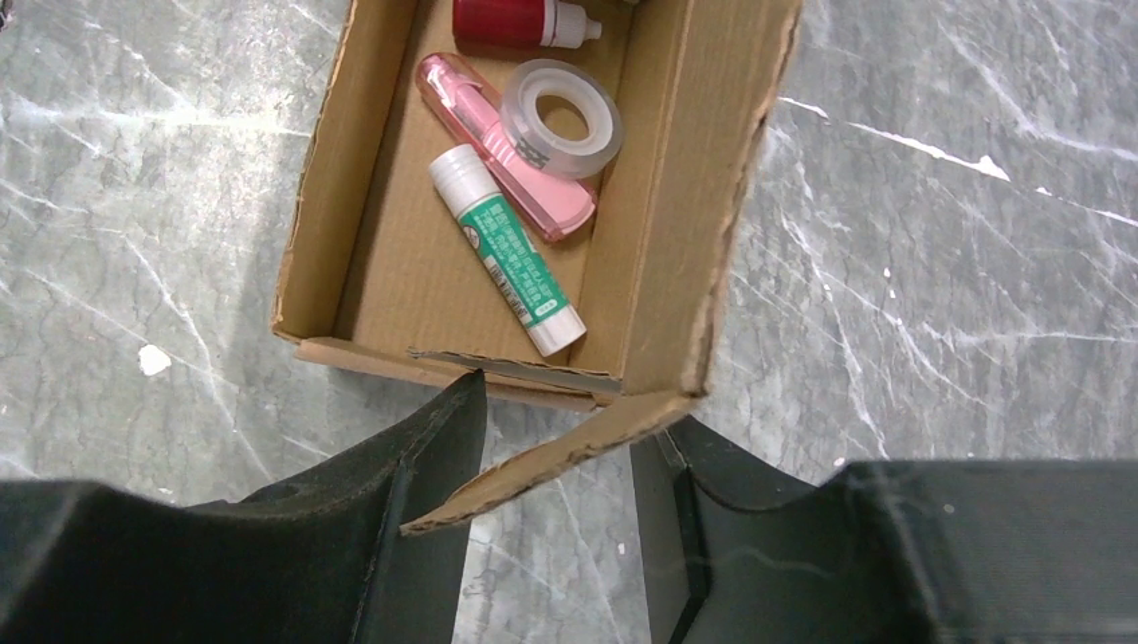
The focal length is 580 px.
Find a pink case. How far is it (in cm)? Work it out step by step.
Pixel: (554, 200)
Edge pixels: (427, 57), (579, 227)
Span in pixels = sqrt((579 - 427)^2 + (227 - 57)^2) = 228 px
True span ≈ 8.5 cm
Depth = focal length * true span / span in pixels = 580 * 8.5 / 228 = 21.6 cm
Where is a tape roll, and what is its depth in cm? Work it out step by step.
Pixel: (571, 160)
Edge pixels: (513, 74), (605, 165)
Span in pixels = sqrt((605 - 513)^2 + (165 - 74)^2) = 129 px
True span ≈ 4.8 cm
Depth = focal length * true span / span in pixels = 580 * 4.8 / 129 = 21.6 cm
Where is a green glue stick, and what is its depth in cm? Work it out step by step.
Pixel: (463, 184)
Edge pixels: (446, 153), (565, 346)
Span in pixels = sqrt((565 - 446)^2 + (346 - 153)^2) = 227 px
True span ≈ 8.1 cm
Depth = focal length * true span / span in pixels = 580 * 8.1 / 227 = 20.7 cm
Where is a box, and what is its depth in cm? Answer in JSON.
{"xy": [389, 309], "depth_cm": 21.6}
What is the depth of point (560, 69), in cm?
23.0
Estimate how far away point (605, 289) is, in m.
0.215
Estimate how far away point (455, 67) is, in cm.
21.9
